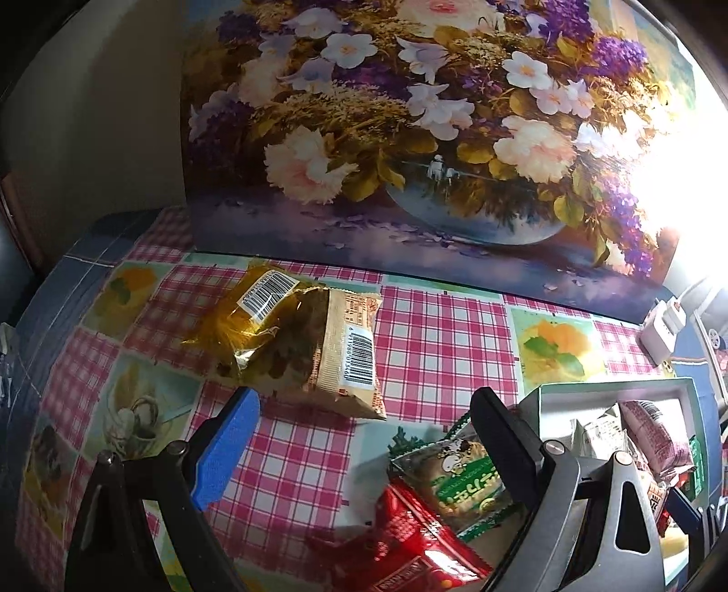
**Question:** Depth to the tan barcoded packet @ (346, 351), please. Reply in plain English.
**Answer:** The z-distance from the camera to the tan barcoded packet @ (346, 351) is 17.2 centimetres.

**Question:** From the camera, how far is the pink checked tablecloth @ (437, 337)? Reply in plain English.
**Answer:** The estimated depth of the pink checked tablecloth @ (437, 337) from the camera is 22.7 centimetres.

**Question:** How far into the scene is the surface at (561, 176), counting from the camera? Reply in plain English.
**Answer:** Along the camera's viewing axis, the surface at (561, 176) is 17.9 centimetres out.

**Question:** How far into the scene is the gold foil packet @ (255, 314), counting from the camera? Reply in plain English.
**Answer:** The gold foil packet @ (255, 314) sits 19.0 centimetres from the camera.

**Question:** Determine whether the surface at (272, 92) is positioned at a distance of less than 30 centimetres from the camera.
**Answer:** yep

